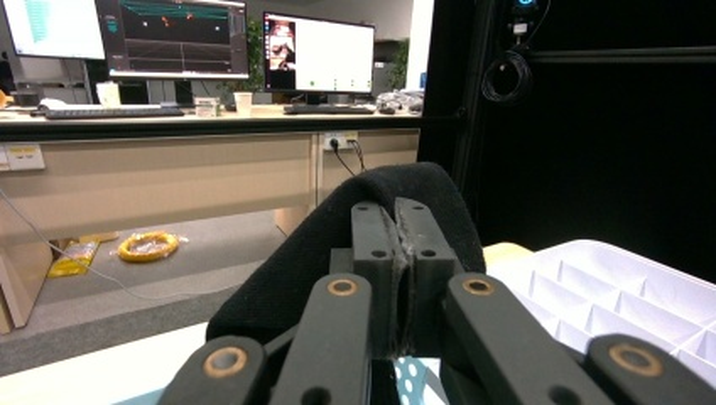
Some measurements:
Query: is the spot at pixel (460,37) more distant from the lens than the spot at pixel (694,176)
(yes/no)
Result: yes
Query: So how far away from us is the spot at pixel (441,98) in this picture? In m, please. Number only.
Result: 1.37
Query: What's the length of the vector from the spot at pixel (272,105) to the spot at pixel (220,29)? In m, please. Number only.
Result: 0.41
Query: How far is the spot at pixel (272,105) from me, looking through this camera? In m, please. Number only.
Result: 1.86
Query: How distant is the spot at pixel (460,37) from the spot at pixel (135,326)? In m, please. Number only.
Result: 1.59
